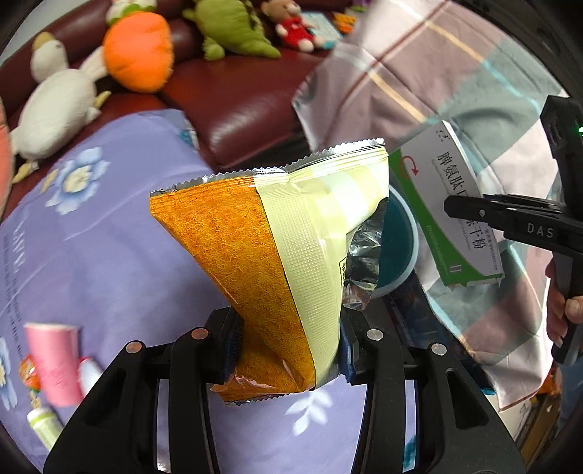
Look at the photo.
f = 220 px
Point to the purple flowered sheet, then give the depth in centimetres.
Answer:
(109,233), 21 cm
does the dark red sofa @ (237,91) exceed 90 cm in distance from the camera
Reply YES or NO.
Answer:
NO
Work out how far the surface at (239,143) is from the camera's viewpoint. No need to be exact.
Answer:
Depth: 46 cm.
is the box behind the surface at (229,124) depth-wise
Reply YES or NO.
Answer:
NO
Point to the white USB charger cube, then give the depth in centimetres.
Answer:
I can't see the white USB charger cube here.
